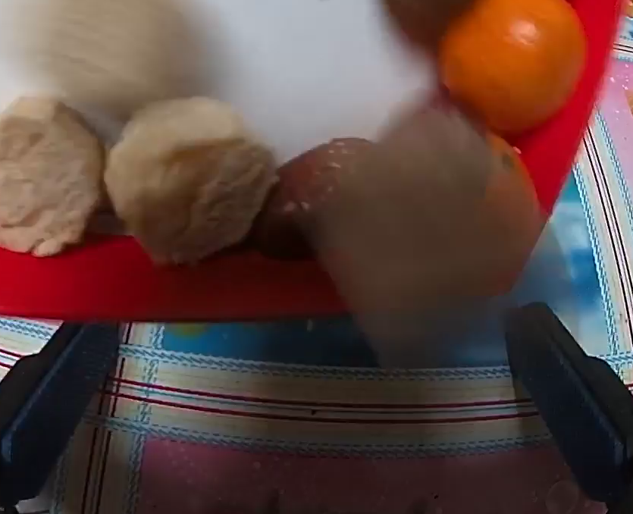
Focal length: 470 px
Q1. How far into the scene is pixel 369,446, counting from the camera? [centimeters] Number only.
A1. 10.4

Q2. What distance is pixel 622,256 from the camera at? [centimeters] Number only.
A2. 12.5

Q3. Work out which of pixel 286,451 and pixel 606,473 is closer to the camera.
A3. pixel 606,473

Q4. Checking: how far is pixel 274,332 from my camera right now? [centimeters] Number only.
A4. 11.6

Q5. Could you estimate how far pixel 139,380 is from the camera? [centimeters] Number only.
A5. 10.9

